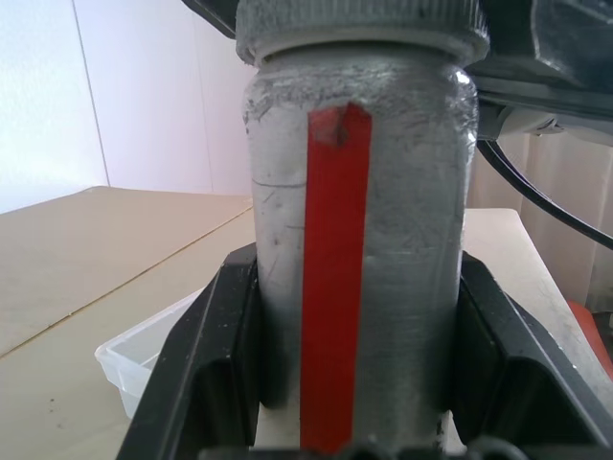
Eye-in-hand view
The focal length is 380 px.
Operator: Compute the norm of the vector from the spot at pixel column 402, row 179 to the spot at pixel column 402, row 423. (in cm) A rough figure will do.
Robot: Roughly 4cm in a straight line.
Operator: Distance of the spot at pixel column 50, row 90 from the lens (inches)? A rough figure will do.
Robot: 28in from the camera.
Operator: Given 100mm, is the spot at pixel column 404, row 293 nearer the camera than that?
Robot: Yes.
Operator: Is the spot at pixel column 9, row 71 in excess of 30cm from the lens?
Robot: Yes.
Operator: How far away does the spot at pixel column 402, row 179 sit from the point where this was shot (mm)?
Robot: Around 58mm.
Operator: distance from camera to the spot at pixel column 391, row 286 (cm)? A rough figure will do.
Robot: The spot at pixel column 391, row 286 sits about 6cm away.
